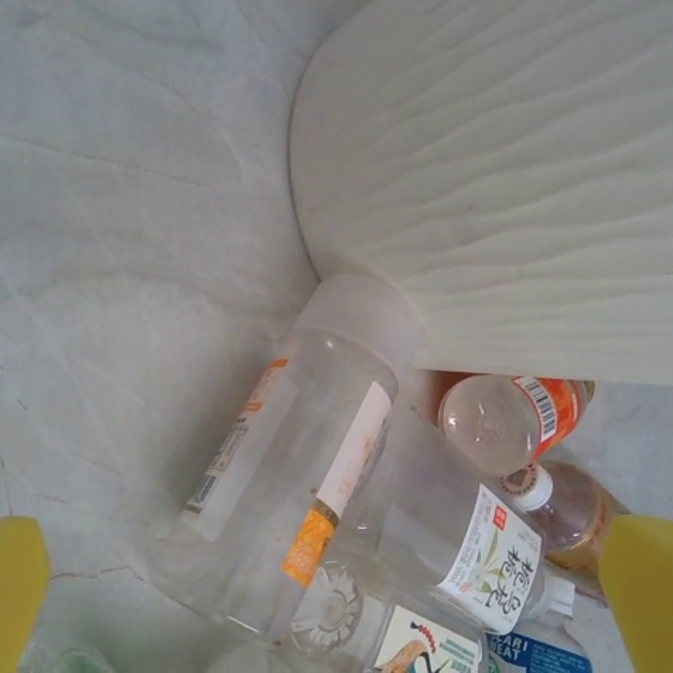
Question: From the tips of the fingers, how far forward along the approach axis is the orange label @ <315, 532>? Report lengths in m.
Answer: 0.087

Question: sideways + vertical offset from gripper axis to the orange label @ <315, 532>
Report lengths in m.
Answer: 0.002 to the left, 0.086 down

